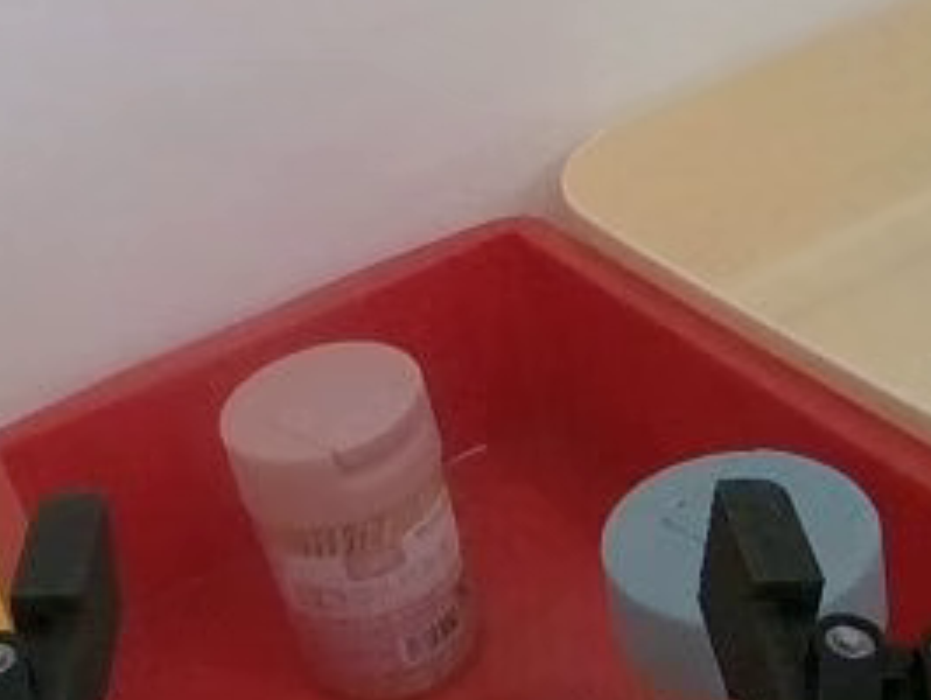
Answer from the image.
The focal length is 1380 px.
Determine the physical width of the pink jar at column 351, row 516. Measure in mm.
46 millimetres
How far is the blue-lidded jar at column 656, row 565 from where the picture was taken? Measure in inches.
10.1 inches
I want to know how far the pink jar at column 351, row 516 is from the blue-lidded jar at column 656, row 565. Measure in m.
0.088 metres
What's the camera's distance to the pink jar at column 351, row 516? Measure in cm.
32.3 centimetres
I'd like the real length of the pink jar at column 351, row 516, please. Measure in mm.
92 millimetres
